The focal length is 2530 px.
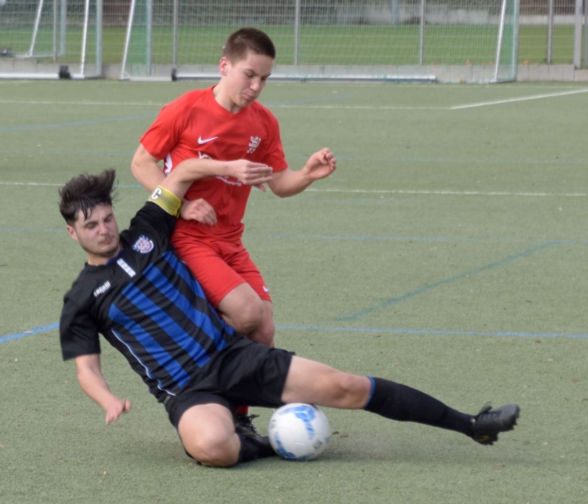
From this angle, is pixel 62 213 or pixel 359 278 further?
pixel 359 278

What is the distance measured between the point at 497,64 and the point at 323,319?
37.6 metres

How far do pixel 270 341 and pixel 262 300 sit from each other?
17 cm

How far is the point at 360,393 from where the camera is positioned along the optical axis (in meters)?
9.37

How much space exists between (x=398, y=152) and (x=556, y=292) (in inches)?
530

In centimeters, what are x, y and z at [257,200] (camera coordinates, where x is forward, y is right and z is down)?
(2233, -32, -45)

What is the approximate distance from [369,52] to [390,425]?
4470 cm

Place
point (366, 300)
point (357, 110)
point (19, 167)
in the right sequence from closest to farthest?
point (366, 300) → point (19, 167) → point (357, 110)

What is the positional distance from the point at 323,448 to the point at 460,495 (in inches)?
37.4

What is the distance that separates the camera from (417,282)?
51.5ft

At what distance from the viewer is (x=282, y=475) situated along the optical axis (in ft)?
29.8

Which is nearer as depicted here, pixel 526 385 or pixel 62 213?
pixel 62 213

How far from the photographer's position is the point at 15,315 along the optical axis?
14.0 m

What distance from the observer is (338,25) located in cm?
5485

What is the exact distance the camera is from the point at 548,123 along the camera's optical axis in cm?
3369

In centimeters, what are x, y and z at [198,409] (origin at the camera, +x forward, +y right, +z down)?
(923, -35, 57)

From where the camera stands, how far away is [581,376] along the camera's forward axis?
11593mm

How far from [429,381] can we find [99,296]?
252cm

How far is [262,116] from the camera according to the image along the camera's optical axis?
10.9 meters

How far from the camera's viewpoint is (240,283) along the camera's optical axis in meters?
10.2

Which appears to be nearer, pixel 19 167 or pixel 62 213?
pixel 62 213

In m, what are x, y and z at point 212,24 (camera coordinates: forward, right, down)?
(56.10, -1.80, -5.03)

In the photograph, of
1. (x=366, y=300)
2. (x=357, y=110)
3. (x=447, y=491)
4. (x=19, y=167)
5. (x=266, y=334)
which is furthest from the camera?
(x=357, y=110)
